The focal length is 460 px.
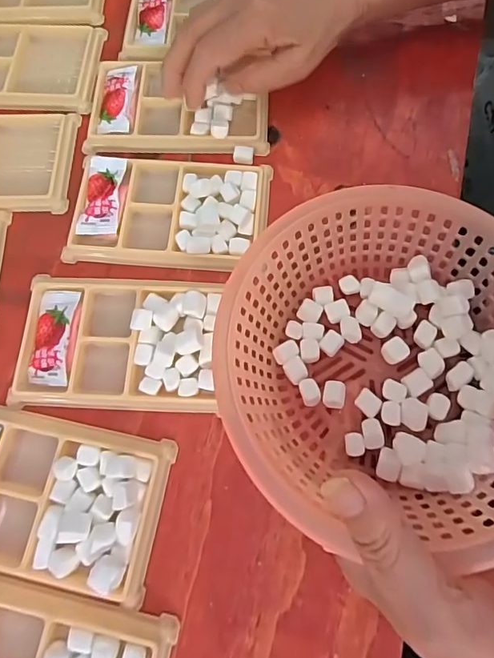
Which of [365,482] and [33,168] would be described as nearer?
[365,482]

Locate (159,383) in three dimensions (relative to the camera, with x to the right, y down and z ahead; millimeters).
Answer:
(-52, 24, 296)

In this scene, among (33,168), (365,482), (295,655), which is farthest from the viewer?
(33,168)

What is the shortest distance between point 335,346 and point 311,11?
0.209m

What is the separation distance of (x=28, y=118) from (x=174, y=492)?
0.278 meters

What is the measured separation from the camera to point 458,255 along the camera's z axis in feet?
0.847

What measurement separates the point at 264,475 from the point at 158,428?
10.3 cm

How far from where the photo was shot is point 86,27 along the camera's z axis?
319 mm

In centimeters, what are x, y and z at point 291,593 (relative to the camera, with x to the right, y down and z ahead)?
(2.5, 13.0, 29.4)

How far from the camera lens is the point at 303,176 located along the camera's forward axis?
0.311 metres

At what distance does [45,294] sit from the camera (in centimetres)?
30.7

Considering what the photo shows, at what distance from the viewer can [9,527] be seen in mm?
301

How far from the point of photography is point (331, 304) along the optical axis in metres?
0.289

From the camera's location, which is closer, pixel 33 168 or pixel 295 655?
pixel 295 655

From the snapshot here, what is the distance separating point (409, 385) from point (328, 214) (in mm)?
106

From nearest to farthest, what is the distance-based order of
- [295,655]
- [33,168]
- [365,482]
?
[365,482], [295,655], [33,168]

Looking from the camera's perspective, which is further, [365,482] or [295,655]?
[295,655]

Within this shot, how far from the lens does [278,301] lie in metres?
0.283

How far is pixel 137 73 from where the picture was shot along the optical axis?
312 millimetres

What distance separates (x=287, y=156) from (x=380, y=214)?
96mm

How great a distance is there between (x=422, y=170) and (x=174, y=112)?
191 millimetres

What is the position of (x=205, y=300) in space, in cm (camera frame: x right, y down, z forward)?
(-2.5, -2.5, 29.6)

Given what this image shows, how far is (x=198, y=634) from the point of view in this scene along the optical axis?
293mm
